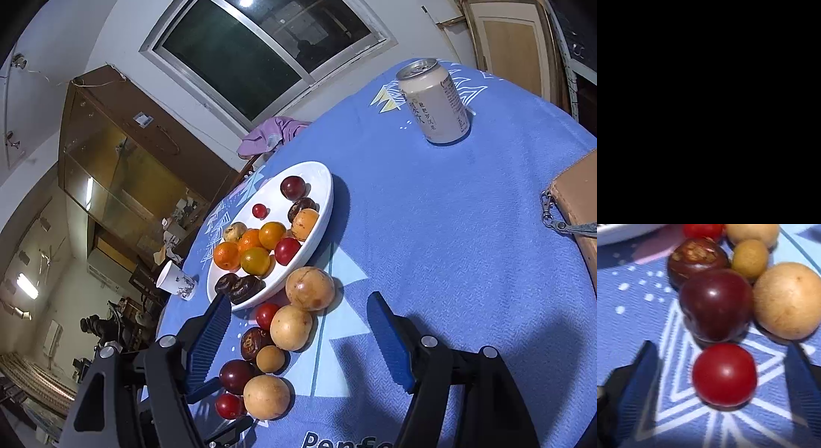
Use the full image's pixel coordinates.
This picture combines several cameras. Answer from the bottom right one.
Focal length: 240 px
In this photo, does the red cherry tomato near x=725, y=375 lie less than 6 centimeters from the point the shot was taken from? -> no
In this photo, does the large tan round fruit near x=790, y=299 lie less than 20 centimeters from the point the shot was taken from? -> yes
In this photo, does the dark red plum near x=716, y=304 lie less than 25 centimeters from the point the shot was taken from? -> yes
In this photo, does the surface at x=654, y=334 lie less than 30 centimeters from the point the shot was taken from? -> yes
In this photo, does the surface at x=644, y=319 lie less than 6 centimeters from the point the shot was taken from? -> no
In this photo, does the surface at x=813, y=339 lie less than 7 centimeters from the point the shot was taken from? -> no
